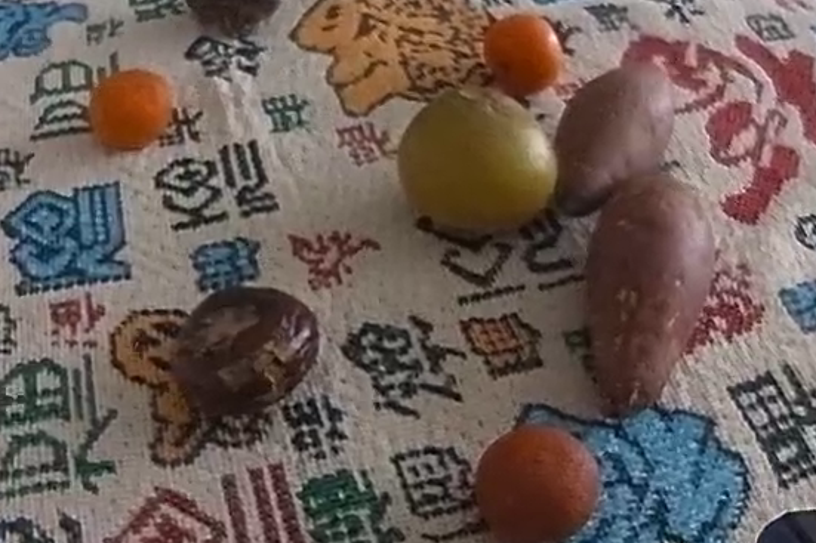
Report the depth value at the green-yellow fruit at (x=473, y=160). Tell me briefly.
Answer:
The green-yellow fruit at (x=473, y=160) sits about 28.7 cm away.
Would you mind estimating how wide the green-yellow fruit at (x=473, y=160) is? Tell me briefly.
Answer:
Probably around 5.1 cm.
